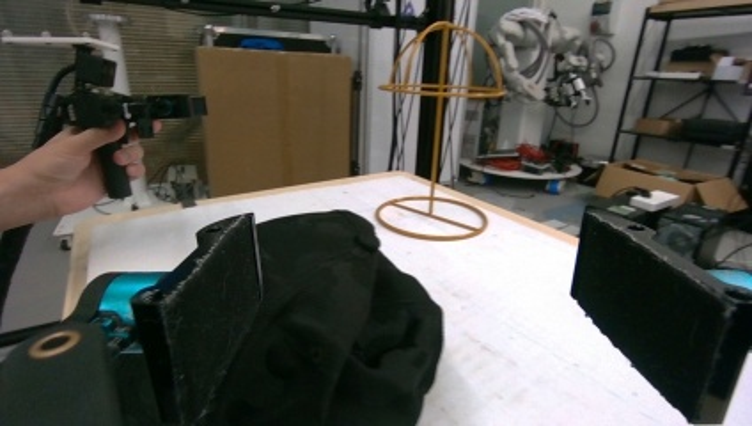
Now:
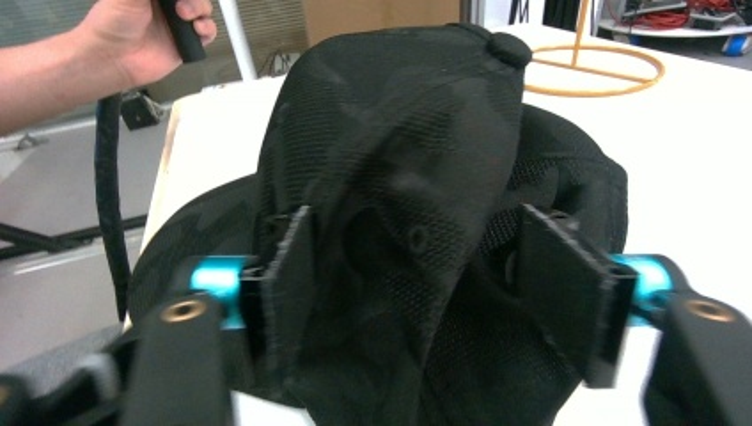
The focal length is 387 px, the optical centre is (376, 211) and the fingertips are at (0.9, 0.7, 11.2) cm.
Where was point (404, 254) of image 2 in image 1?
[310, 363]
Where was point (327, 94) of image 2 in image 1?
[261, 266]
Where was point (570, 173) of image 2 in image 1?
[412, 312]
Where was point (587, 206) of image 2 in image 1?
[423, 331]
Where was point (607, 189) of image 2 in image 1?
[433, 320]
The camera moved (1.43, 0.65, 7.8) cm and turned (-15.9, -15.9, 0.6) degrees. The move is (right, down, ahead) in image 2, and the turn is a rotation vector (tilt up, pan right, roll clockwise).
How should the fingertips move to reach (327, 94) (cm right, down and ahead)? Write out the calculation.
Same point in image 1: (261, 266)
Lens distortion: small
Corrected for the turn = (261, 266) rotated by (15.9, 15.9, -0.6) degrees = (372, 158)
Shift in y = 158 − 94 = 64 px
Pixels from centre = 158 − 211 = -53 px
Depth = (focal length × move down − pixels from centre × move ahead) / shift = (387 × 0.65 − (-53) × 7.8) / 64 = (251.55 − (-413.4)) / 64 = 664.95 / 64 = 10.4 cm
Right of the camera = (x − centre x) × depth / focal length = (327 − 376) × 10.4 / 387 = -1.3 cm
Down from the camera = (y − centre y) × depth / focal length = (94 − 211) × 10.4 / 387 = -3.1 cm
From the fingertips = (right, down, depth) − fingertips = (-1.3, -3.1, 10.4) − (0.9, 0.7, 11.2) = (-2.2, -3.8, -0.8) cm
Between the fingers? no
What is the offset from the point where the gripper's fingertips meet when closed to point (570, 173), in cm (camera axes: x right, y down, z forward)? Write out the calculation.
Same point in image 1: (412, 312)
Lens distortion: small
Corrected for the turn = (412, 312) rotated by (15.9, 15.9, -0.6) degrees = (524, 204)
Shift in x = 524 − 570 = -46 px
Pixels from centre = 524 − 376 = 148 px
Depth = (focal length × move right − pixels from centre × move ahead) / shift = (387 × 1.43 − 148 × 7.8) / (-46) = (553.41 − 1154.4) / (-46) = -600.99 / (-46) = 13.1 cm
Right of the camera = (x − centre x) × depth / focal length = (570 − 376) × 13.1 / 387 = 6.6 cm
Down from the camera = (y − centre y) × depth / focal length = (173 − 211) × 13.1 / 387 = -1.3 cm
From the fingertips = (right, down, depth) − fingertips = (6.6, -1.3, 13.1) − (0.9, 0.7, 11.2) = (5.7, -2.0, 1.9) cm
Between the fingers? no
